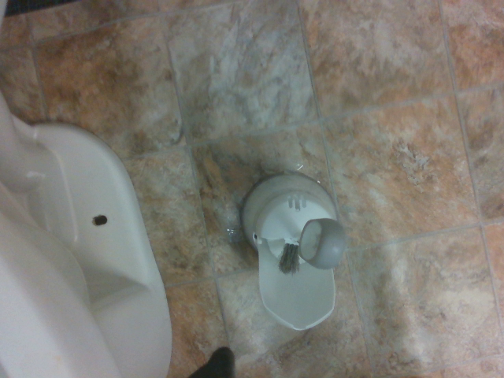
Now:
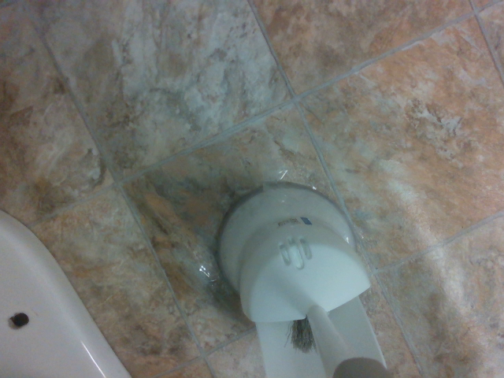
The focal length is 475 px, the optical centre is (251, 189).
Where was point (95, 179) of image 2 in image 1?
[174, 139]
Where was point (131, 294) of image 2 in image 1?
[178, 223]
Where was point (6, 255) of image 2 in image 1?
[105, 174]
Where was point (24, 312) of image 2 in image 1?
[105, 215]
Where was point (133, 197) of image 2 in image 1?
[196, 157]
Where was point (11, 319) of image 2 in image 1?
[95, 218]
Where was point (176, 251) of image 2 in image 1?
[214, 201]
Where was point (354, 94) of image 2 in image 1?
[360, 125]
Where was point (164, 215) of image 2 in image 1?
[213, 175]
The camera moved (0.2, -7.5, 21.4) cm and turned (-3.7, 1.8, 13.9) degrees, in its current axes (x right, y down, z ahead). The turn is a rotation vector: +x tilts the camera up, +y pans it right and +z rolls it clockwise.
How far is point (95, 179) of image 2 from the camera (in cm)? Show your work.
Same point in image 1: (174, 139)
Lens distortion: small
With the camera's turn undone = (174, 139) rotated by (3.7, -1.8, -13.9) degrees = (144, 130)
Disparity in x = 144 − 95 = 49 px
Pixels from centre = 144 − 251 = -107 px
Depth = (focal length × move right − pixels from centre × move ahead) / disparity = (475 × 0.2 − (-107) × 21.4) / 49 = (95 − (-2289.8)) / 49 = 2384.8 / 49 = 48.7 cm
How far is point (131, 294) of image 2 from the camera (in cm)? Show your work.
Same point in image 1: (178, 223)
Lens distortion: small
With the camera's turn undone = (178, 223) rotated by (3.7, -1.8, -13.9) degrees = (170, 211)
Disparity in y = 211 − 294 = -83 px
Pixels from centre = 211 − 189 = 22 px
Depth = (focal length × move down − pixels from centre × move ahead) / disparity = (475 × (-7.5) − 22 × 21.4) / (-83) = (-3562.5 − 470.8) / (-83) = -4033.3 / (-83) = 48.6 cm
